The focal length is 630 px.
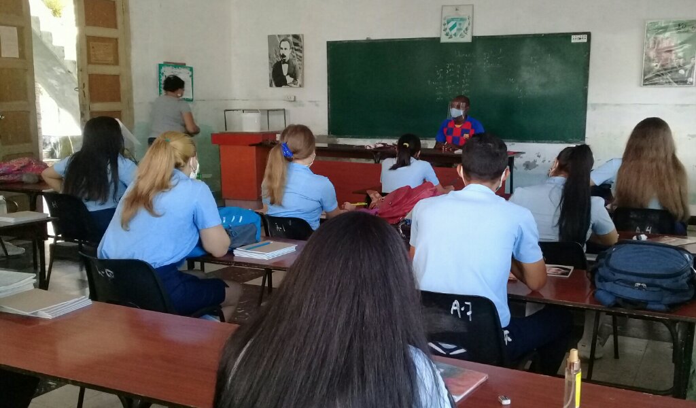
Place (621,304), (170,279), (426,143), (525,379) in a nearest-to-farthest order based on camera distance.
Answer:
(525,379)
(621,304)
(170,279)
(426,143)

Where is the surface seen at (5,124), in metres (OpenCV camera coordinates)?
(-3.33, -0.77, 6.16)

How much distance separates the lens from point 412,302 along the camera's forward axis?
3.30 ft

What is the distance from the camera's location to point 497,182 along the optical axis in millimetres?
2262

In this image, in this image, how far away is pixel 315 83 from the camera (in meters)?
8.49

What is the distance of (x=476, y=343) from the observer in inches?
79.0

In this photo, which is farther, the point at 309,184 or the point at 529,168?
the point at 529,168

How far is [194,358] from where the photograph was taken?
160 cm

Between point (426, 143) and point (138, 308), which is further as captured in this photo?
point (426, 143)

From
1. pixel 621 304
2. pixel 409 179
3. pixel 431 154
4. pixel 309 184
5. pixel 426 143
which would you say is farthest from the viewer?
pixel 426 143

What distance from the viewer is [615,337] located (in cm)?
336

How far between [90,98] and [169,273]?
5.04m

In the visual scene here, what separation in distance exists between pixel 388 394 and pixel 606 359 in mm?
2794

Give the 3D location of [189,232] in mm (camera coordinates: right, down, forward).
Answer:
(-652, 119, 2611)

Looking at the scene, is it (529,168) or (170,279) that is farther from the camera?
(529,168)

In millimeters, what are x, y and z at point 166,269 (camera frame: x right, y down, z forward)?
(-723, 262, 2527)

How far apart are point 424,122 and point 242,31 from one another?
298 centimetres

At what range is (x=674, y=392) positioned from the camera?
225cm

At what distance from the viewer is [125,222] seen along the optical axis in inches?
98.5

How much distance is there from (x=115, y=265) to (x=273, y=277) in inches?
111

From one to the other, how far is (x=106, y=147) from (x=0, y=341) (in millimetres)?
2408

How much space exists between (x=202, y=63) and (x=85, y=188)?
4785 millimetres

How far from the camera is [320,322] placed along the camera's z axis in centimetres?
93
